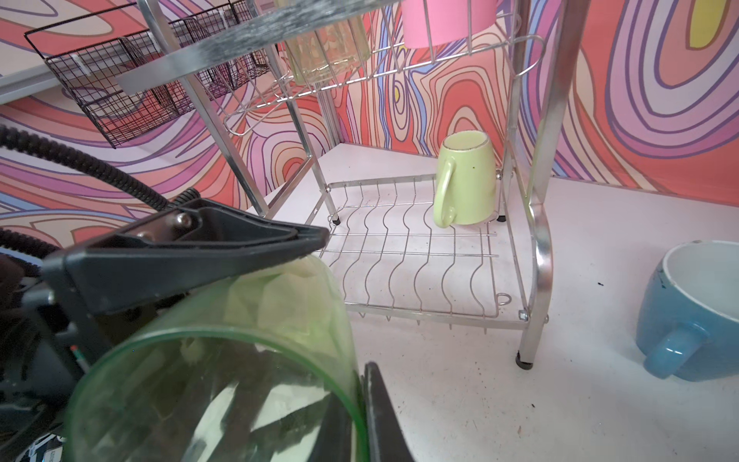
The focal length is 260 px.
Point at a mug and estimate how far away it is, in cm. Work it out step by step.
Location: (465, 169)
Endpoints: (436, 178), (495, 179)
Apparent size = √((495 − 436)² + (179 − 178)²) = 59 px
True size ≈ 8.0 cm
Distance = focal length × true size / apparent size = 260 × 8.0 / 59 = 35.3 cm
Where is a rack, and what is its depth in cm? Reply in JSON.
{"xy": [465, 251], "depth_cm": 40.9}
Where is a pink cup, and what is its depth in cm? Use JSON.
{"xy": [445, 34], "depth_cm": 20.8}
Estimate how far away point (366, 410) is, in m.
0.07
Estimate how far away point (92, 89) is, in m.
0.48
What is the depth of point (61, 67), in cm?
44.4
